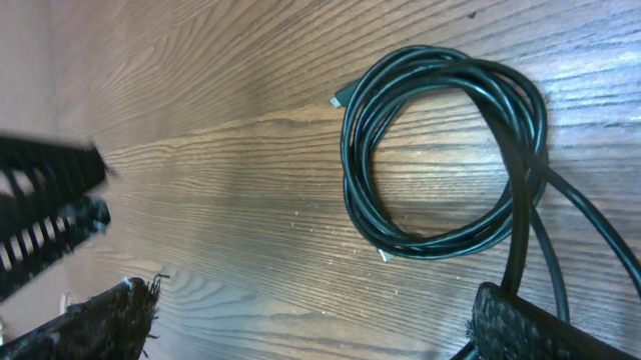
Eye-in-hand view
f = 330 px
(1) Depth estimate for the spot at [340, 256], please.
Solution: 24.0 centimetres
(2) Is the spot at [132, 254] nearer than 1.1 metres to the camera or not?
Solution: yes
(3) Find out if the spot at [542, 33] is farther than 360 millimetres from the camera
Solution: no
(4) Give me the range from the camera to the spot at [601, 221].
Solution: 14.3 centimetres
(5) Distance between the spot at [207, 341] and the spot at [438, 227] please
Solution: 30.2 centimetres
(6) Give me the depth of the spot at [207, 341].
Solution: 36.3 centimetres
